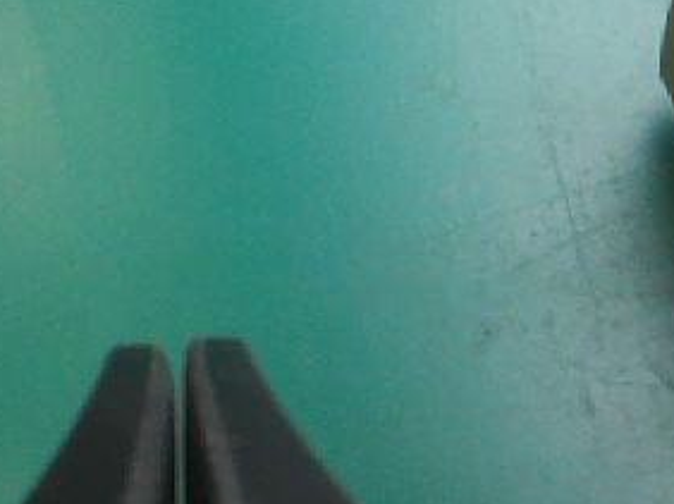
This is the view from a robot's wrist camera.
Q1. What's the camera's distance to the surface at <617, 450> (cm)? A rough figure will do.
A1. about 32 centimetres

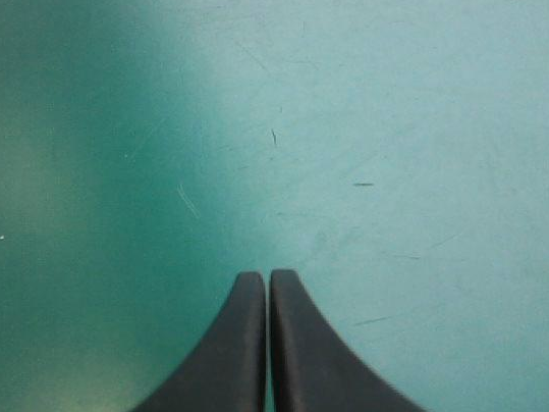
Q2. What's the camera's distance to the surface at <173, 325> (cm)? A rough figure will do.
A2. about 23 centimetres

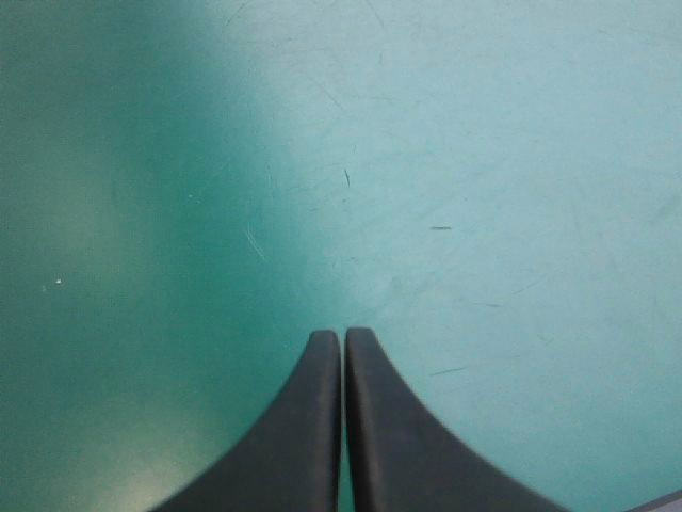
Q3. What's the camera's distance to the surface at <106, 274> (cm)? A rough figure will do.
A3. about 24 centimetres

